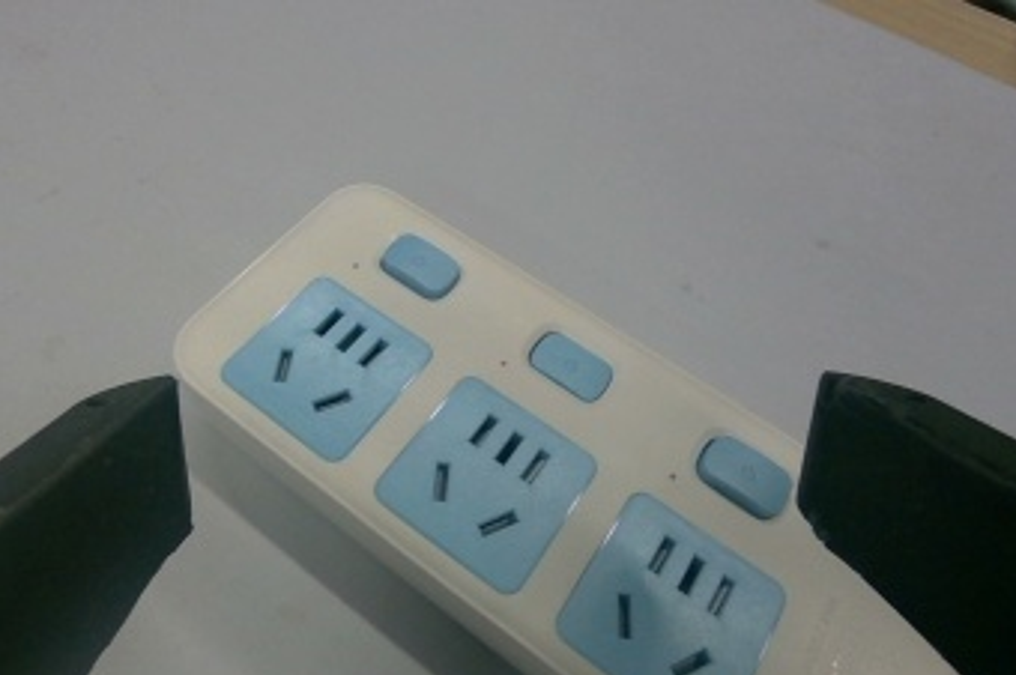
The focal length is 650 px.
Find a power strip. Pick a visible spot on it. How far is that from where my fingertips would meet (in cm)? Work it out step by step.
Where the fingertips would meet: at (486, 395), depth ≈ 11.2 cm
Power strip: at (554, 479), depth ≈ 13.1 cm
Forward = object depth − fingertip depth = 13.1 − 11.2 = 1.9 cm
Right of the fingertips ≈ 1.5 cm
Down from the fingertips ≈ 1.8 cm
Total distance = √(forward² + right² + down²) = √(1.9² + 1.5² + 1.8²) = 3.0 cm
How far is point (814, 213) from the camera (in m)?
0.209
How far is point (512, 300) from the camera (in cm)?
15.1
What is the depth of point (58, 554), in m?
0.066
